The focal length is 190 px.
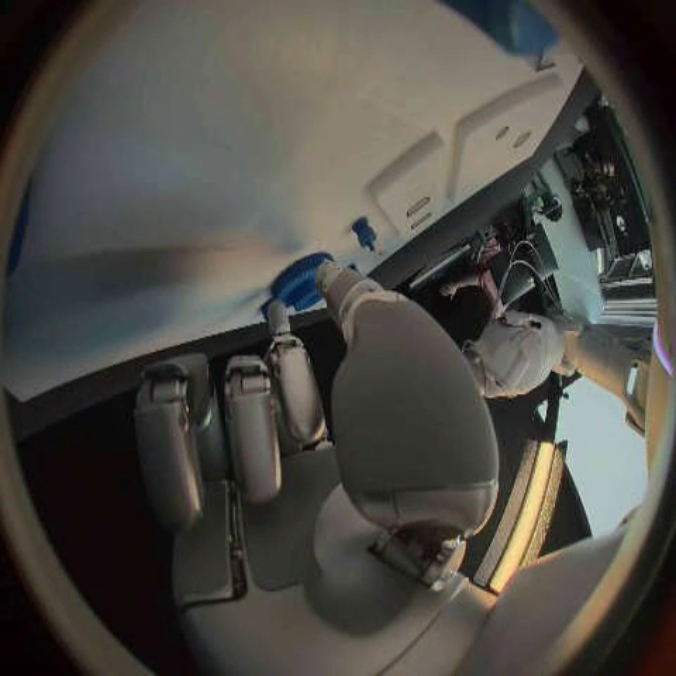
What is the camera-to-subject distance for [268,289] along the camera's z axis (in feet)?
0.507

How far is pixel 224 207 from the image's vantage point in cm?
6.0

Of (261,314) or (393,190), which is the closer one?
(393,190)

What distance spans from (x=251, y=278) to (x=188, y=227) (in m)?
0.067

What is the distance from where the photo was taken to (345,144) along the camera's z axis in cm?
6.3

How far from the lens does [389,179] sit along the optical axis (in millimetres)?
96

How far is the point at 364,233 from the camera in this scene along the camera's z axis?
0.134m

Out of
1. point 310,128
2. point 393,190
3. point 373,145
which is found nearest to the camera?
point 310,128

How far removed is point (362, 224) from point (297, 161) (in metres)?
0.083

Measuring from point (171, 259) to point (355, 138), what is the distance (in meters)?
0.089

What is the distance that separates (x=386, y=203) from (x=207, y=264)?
0.374 ft

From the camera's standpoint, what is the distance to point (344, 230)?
0.447 ft

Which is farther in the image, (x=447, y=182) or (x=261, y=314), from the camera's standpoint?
(x=261, y=314)

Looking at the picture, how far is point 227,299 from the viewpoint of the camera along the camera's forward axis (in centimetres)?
12.8

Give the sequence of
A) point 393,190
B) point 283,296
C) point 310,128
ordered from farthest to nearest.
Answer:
point 283,296
point 393,190
point 310,128

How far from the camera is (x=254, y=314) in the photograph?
0.184 meters

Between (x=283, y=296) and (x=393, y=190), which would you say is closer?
(x=393, y=190)

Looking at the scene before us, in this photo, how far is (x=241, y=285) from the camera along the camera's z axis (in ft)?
0.404

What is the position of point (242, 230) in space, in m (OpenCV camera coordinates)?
(-0.043, -0.041, 0.079)

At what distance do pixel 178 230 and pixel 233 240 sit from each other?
0.097 ft

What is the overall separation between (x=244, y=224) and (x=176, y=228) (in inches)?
1.21

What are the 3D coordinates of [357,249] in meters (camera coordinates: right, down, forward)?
(0.024, -0.071, 0.183)

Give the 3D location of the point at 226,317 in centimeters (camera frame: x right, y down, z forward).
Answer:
(-9.4, -1.4, 15.2)
